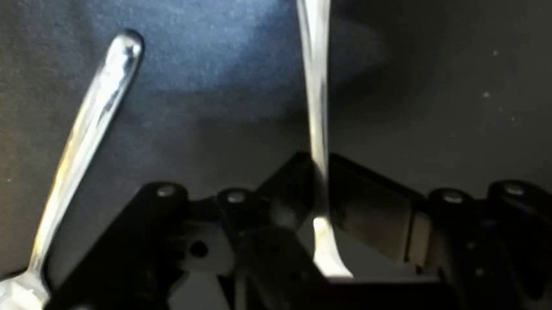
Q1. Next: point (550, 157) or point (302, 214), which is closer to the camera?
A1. Pretty sure it's point (302, 214).

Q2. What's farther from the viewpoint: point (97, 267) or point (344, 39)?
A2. Looks like point (344, 39).

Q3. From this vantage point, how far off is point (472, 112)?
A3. Somewhere near 0.188 m.

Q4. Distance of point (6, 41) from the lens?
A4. Somewhere near 0.171 m.

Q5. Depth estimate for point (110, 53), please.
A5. It's 0.171 m away.

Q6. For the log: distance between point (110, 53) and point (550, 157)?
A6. Around 0.174 m.

